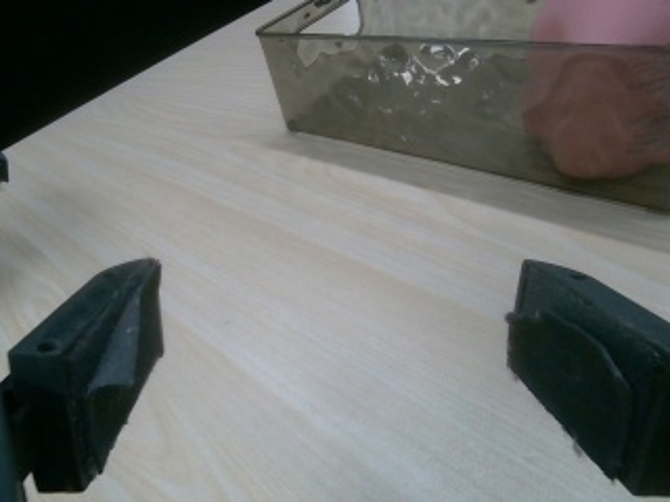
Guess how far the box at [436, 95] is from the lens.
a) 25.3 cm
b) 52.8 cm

a

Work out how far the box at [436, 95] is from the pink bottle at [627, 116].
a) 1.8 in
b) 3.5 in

b

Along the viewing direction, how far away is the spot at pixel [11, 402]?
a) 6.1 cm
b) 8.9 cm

a

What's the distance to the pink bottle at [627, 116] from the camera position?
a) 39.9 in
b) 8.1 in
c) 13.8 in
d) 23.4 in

b

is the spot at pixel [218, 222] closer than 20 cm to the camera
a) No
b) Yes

a

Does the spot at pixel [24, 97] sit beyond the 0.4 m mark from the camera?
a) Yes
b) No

a

